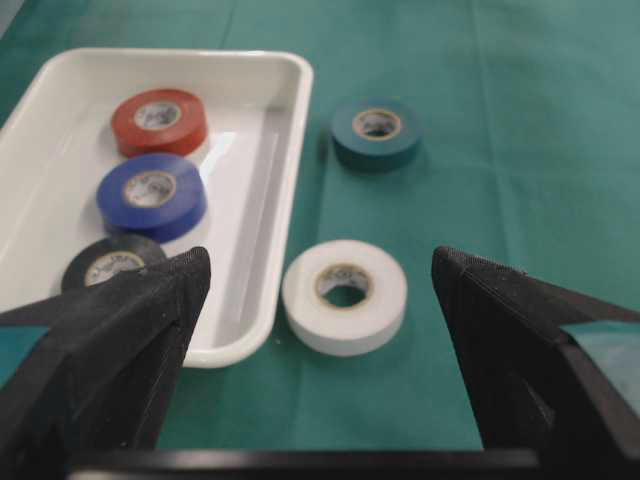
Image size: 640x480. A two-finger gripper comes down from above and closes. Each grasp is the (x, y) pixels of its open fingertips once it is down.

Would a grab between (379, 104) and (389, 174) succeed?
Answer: Yes

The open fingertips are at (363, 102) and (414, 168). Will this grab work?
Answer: Yes

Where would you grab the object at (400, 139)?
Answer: [[335, 167], [423, 121]]

